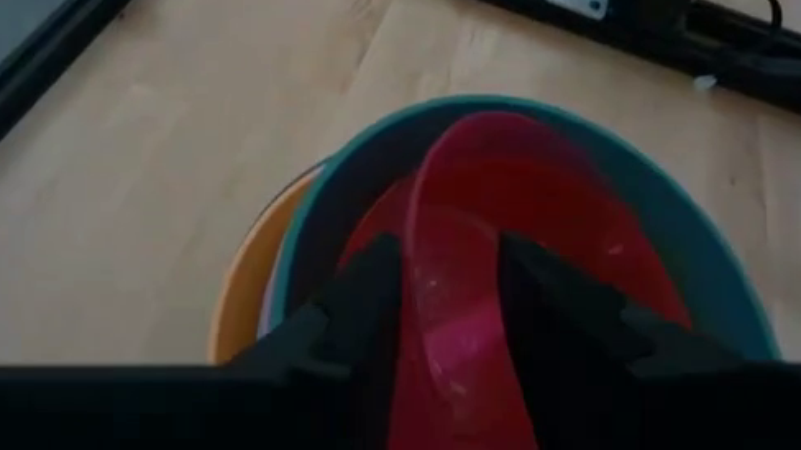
right shift needed to reach the light blue bowl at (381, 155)? Yes or no? -> no
if the hand moves 10 centimetres straight ahead, does it still fall short of the light blue bowl
Yes or no? -> no
